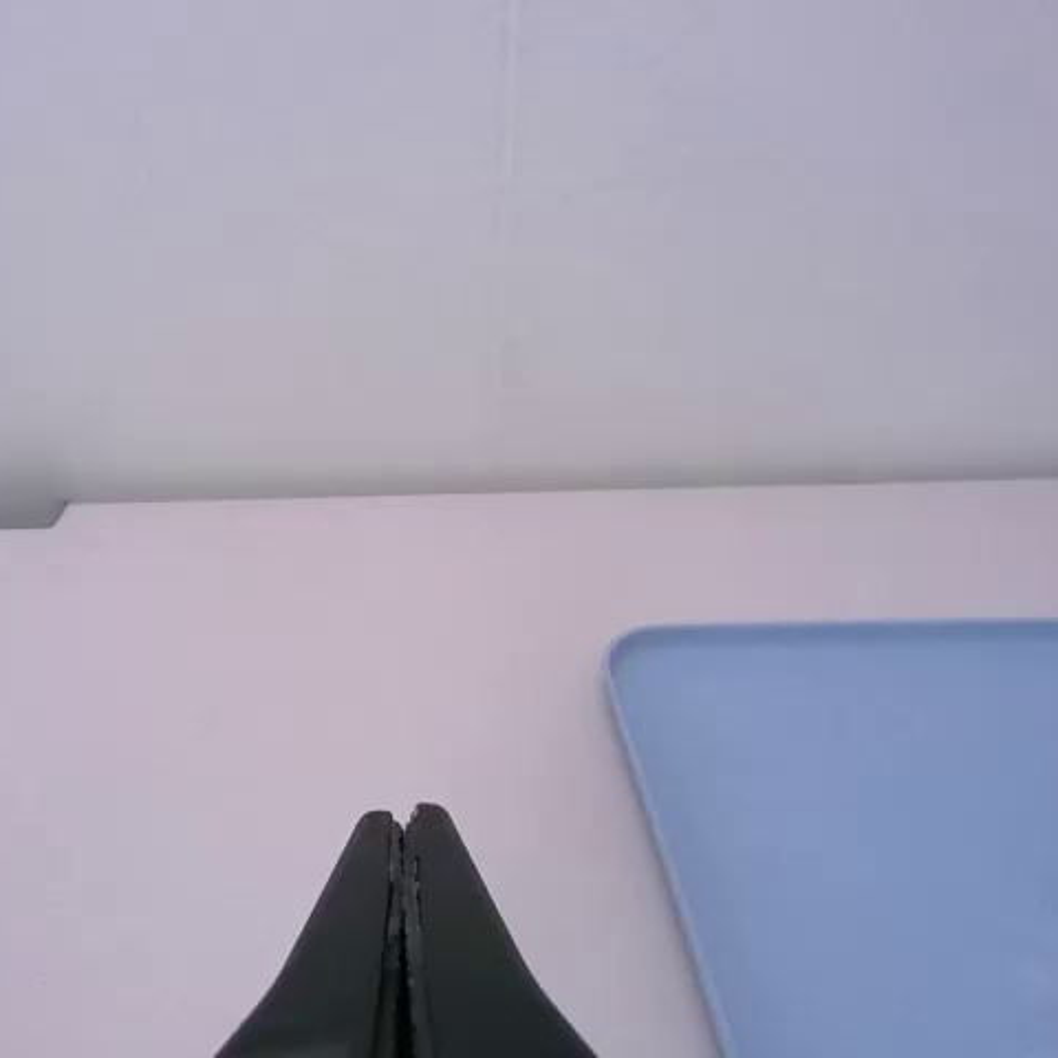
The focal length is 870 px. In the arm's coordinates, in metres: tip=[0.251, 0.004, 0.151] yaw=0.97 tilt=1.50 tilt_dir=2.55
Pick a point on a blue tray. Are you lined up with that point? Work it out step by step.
Blue tray: pixel (887, 818)
Going straight down, the gripper lands: below the image
Gap right in the image ~ 0.185 m
Gap up in the image ~ 0.174 m
Image right, in the arm's axes = (cos(yaw), sin(yaw)) = (cos(0.97), sin(0.97)) = (0.565, 0.825)
Image up, in the arm's axes = (-sin(yaw), cos(yaw)) = (-0.825, 0.565)
Move = gap right * image right + gap up * image up = 0.185 * (0.565, 0.825) + 0.174 * (-0.825, 0.565) = (-0.039, 0.251) m
New position = tip + move = (0.251, 0.004) + (-0.039, 0.251) = (0.212, 0.255) m
Distance to move = sqrt((-0.039)**2 + 0.251**2) = 0.254 m
Lined up (within 0.02 m)? 0.254 >= 0.02, so no
